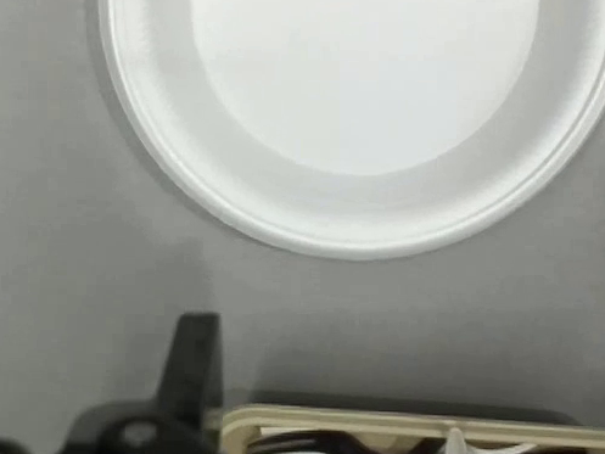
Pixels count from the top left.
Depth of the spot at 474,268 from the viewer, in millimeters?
~442 mm.

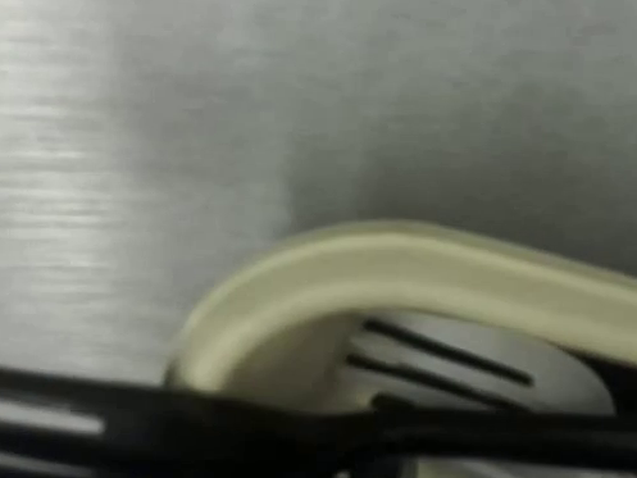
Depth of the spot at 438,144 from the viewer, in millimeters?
~142 mm.

